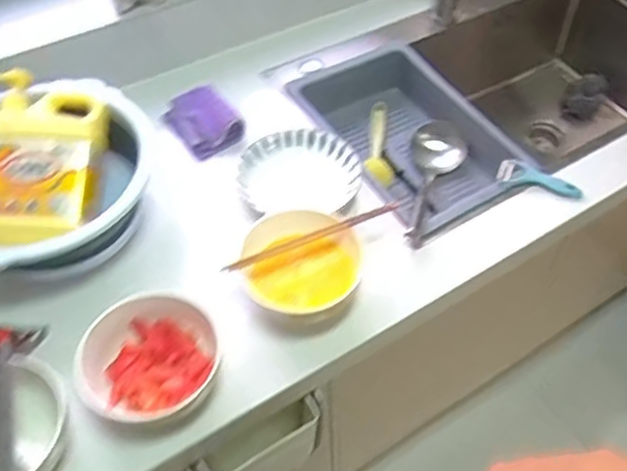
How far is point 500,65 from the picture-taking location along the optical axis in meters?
1.496

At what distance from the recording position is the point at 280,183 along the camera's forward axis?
0.921 metres

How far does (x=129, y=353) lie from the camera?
0.753 metres

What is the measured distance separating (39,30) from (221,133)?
0.331 meters

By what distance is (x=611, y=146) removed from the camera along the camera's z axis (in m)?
0.946

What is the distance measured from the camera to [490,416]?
2051mm

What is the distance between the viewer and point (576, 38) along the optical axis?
4.673ft

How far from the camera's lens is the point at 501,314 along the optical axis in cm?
189.5

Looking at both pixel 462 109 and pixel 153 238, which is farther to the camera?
pixel 462 109

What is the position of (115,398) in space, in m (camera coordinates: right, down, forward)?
(-0.218, 0.182, 0.725)

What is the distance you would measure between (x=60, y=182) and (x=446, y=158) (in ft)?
1.898

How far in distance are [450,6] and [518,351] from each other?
3.793 feet

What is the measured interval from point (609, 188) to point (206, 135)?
24.91 inches

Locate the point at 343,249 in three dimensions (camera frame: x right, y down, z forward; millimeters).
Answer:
(39, 18, 794)

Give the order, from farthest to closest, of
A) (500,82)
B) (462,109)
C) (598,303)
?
(598,303)
(500,82)
(462,109)

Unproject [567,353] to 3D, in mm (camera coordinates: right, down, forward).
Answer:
(786, 364, 1871)

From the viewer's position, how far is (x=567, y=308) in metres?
1.879

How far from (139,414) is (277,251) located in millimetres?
242

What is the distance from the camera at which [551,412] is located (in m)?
1.920

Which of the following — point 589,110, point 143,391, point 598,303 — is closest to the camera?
point 143,391

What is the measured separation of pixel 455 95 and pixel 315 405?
1.858 ft

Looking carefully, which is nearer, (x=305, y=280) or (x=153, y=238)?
(x=305, y=280)

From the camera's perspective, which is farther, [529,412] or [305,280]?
[529,412]
